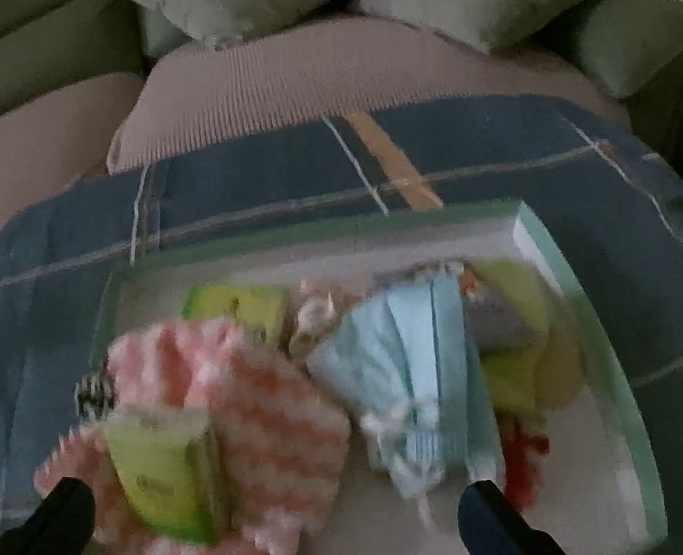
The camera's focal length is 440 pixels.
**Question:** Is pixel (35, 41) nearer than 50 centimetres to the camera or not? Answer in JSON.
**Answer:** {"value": false}

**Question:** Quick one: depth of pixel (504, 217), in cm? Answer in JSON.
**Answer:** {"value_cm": 30.0}

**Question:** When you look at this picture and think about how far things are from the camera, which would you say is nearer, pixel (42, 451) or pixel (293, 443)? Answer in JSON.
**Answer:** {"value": "pixel (293, 443)"}

